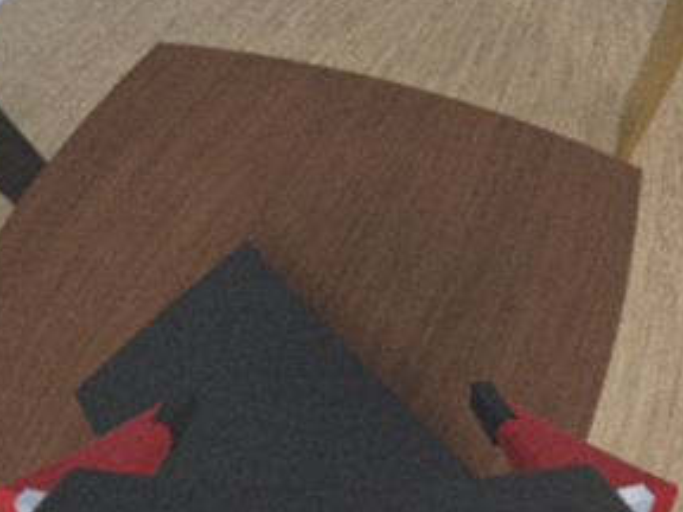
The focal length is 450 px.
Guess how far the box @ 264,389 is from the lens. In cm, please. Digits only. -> 23.4
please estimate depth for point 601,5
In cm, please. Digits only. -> 171.5
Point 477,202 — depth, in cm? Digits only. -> 31.5
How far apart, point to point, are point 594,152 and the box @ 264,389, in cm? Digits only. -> 31.2
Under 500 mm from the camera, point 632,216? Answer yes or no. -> Yes.
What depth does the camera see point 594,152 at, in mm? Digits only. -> 328
